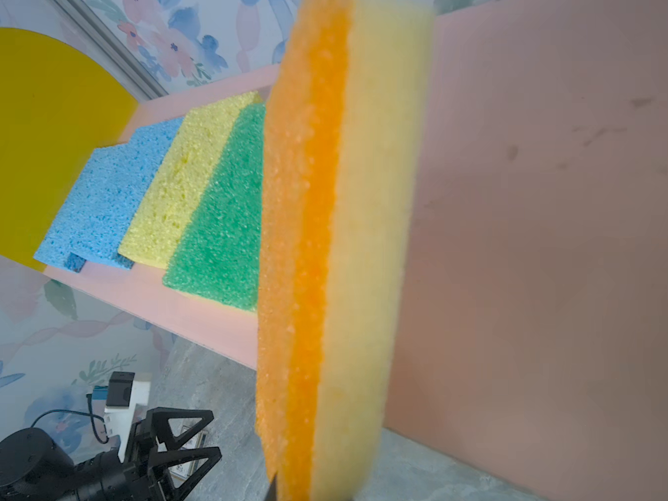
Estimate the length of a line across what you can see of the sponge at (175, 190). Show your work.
True span ≈ 12.2 cm
Edge pixels: (136, 262), (228, 98)
Apparent span = sqrt((228 - 136)^2 + (262 - 98)^2) = 188 px
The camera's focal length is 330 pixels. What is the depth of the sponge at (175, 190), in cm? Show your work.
Depth = focal length * true span / apparent span = 330 * 12.2 / 188 = 21.4 cm
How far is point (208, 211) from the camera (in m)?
0.18
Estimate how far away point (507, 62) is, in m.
0.14
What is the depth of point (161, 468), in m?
0.37
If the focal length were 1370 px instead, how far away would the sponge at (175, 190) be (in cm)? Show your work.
Depth = focal length * true span / apparent span = 1370 * 12.2 / 188 = 88.9 cm
